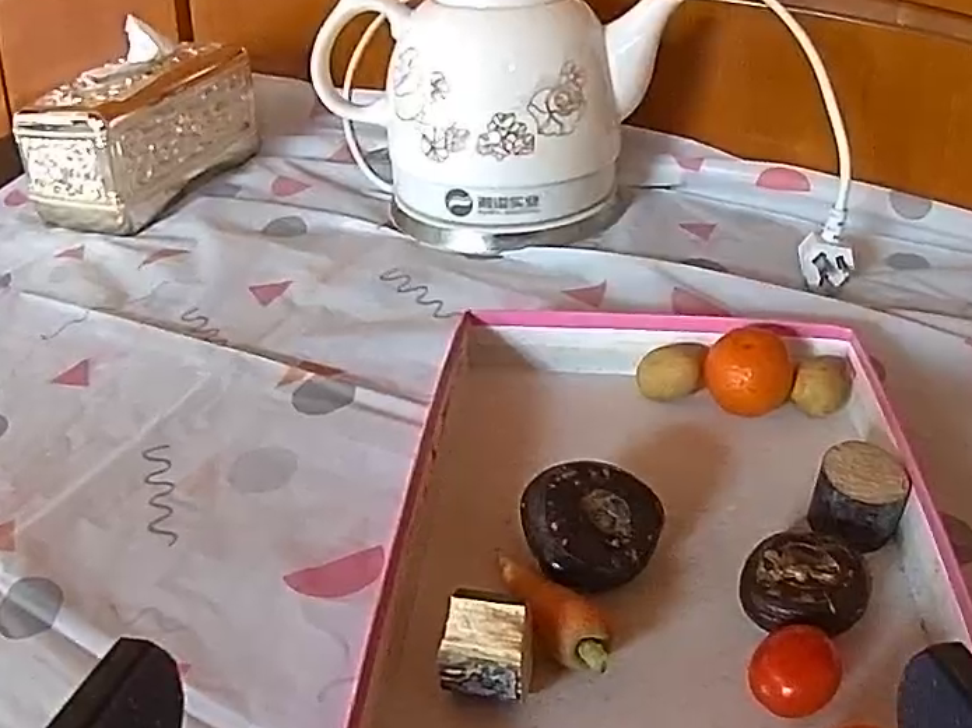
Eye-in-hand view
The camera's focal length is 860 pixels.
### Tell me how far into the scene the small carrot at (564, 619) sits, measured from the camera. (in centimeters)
26 centimeters

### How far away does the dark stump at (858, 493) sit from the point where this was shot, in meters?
0.30 meters

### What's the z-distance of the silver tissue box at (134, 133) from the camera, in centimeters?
54 centimeters

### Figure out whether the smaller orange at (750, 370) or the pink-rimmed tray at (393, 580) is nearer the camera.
the pink-rimmed tray

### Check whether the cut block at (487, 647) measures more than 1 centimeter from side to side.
yes

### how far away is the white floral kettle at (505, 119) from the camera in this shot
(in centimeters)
47 centimeters

